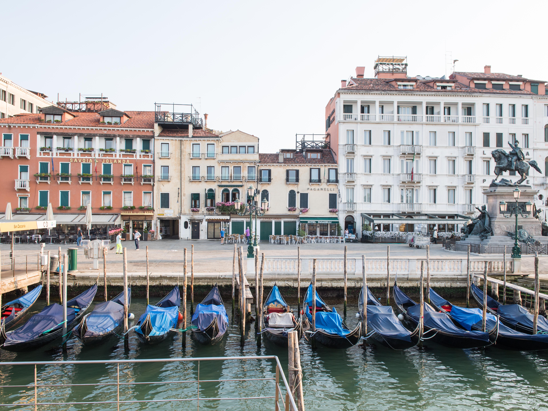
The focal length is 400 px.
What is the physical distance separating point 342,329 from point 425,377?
2510 millimetres

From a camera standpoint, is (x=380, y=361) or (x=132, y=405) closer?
(x=132, y=405)

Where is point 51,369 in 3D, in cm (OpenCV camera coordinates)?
(-572, 423, 1032)

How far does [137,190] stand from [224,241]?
9701mm

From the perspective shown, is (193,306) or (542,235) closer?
(193,306)

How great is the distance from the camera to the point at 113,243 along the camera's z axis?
31.8 m

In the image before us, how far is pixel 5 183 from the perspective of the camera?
113 ft

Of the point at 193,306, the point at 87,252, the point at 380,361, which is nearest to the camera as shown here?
the point at 380,361

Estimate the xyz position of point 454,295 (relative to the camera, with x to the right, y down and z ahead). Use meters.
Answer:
(7.79, 3.88, 16.91)

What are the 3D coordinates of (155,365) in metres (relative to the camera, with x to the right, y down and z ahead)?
(-3.13, 4.25, 10.56)

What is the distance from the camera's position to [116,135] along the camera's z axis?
35293mm

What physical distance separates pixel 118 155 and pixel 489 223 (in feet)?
97.8

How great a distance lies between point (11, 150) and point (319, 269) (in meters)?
30.5

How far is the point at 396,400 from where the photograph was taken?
886 centimetres

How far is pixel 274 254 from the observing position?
2225 cm

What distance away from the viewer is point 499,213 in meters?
23.4

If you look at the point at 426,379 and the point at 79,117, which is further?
the point at 79,117

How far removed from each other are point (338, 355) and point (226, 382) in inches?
134

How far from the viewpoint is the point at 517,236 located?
720 inches

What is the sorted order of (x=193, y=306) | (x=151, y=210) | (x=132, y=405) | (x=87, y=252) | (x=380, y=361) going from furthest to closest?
(x=151, y=210) > (x=87, y=252) > (x=193, y=306) > (x=380, y=361) > (x=132, y=405)

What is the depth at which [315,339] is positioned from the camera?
457 inches

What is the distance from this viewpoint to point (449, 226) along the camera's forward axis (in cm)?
3558

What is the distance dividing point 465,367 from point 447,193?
29041mm
